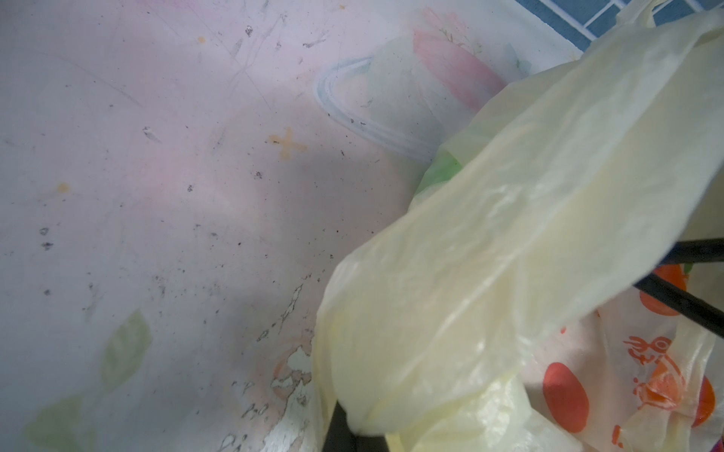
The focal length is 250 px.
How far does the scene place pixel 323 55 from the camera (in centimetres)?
20.0

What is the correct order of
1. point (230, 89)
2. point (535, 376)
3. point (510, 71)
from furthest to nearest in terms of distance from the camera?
point (510, 71) > point (535, 376) > point (230, 89)

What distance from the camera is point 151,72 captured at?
0.488ft

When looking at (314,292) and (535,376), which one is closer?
(314,292)

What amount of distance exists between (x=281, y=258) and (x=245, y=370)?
0.06 m

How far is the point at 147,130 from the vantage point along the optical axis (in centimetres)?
14.1

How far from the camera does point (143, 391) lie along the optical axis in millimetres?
115

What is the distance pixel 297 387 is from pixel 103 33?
216 millimetres

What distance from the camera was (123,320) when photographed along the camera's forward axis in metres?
0.12

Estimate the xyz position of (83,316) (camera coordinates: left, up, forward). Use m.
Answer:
(0.122, -0.031, 0.114)

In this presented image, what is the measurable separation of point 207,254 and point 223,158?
0.06m

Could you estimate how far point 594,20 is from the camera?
407mm

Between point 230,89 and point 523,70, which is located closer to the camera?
point 230,89

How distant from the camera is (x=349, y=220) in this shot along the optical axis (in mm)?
175

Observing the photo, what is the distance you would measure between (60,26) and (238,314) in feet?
0.57

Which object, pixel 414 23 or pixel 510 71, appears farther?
pixel 510 71

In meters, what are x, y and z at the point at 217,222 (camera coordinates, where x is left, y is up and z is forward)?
(0.078, 0.010, 0.143)

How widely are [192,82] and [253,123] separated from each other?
4.1 cm

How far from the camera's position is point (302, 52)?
0.19 metres

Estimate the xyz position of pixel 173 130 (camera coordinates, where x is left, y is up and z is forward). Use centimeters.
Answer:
(10.4, 6.0, 14.6)

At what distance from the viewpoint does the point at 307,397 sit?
140mm

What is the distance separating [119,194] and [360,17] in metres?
0.23

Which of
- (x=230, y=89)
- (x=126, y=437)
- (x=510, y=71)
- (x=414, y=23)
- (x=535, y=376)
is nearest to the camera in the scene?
(x=126, y=437)
